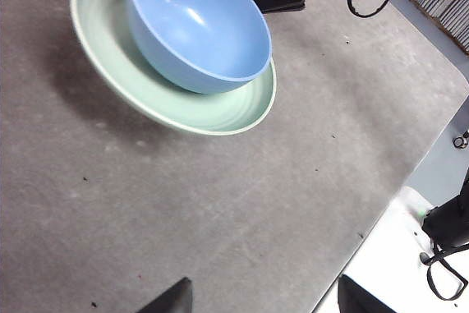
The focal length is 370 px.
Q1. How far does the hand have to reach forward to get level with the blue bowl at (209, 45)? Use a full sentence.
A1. To be level with the blue bowl at (209, 45), the gripper must still advance 37.1 cm.

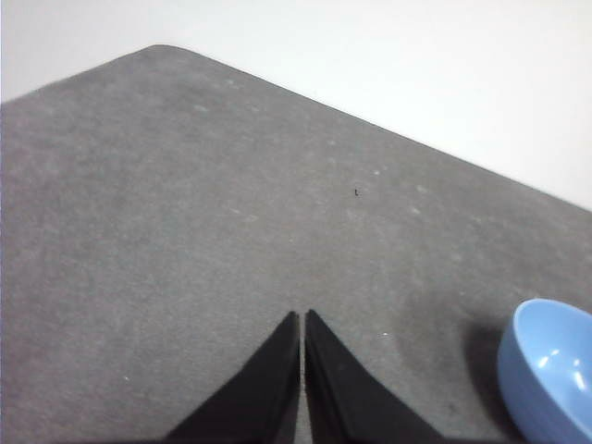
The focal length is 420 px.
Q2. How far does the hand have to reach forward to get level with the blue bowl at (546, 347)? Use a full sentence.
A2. To be level with the blue bowl at (546, 347), the gripper must still advance 16.5 cm.

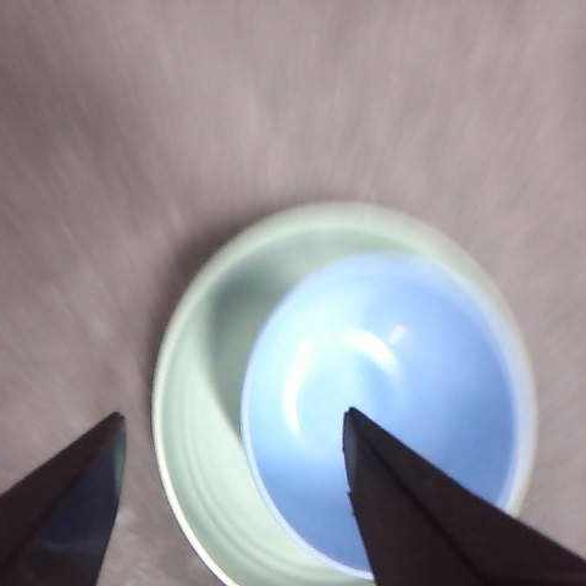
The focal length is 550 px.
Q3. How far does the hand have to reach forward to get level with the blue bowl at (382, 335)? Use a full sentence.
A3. To be level with the blue bowl at (382, 335), the gripper must still advance 17.9 cm.

